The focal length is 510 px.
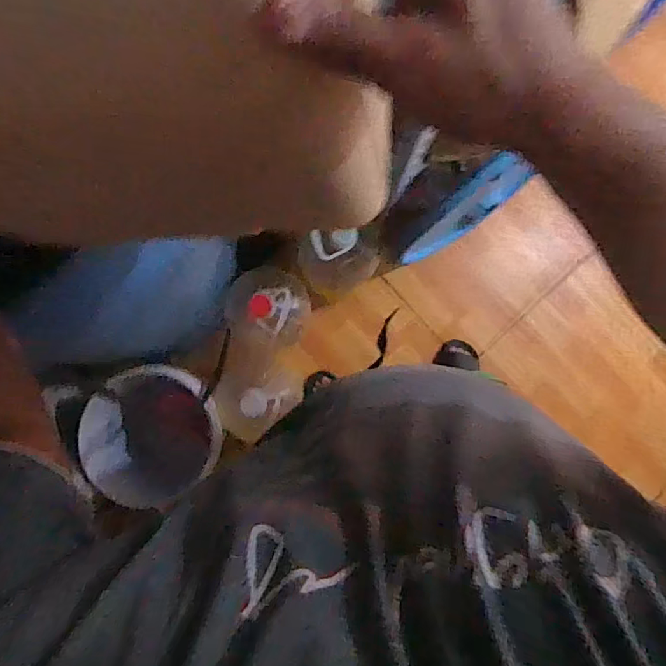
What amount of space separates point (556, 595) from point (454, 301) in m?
1.355

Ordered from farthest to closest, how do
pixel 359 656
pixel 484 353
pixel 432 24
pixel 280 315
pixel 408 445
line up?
1. pixel 484 353
2. pixel 280 315
3. pixel 408 445
4. pixel 359 656
5. pixel 432 24

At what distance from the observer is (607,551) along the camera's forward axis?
221mm

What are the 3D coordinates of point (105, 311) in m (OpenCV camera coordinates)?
(-0.469, -0.044, 1.011)

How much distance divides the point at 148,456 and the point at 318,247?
764mm

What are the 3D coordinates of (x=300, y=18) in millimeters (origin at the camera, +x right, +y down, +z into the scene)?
(-11, -101, 158)

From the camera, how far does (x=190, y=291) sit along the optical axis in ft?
3.682

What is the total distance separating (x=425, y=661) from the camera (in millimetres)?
204

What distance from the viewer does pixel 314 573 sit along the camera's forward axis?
0.252 meters

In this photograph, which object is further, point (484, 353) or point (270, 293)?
point (484, 353)

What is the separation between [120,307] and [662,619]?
102.8 centimetres

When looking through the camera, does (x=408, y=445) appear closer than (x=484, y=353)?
Yes

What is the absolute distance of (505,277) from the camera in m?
1.531

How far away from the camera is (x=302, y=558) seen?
0.264m

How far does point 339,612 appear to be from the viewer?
0.232 metres

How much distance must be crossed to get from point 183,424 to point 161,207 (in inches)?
29.30

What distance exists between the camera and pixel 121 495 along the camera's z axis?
1.298 metres

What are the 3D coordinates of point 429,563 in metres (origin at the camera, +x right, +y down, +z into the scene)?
(0.045, 0.109, 0.249)

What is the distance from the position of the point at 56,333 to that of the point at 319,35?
93.7 cm

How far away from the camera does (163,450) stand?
1389mm

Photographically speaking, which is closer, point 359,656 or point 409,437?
point 359,656

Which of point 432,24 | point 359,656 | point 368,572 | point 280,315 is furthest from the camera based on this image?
point 280,315

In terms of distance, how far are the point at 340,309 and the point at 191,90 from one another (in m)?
0.871
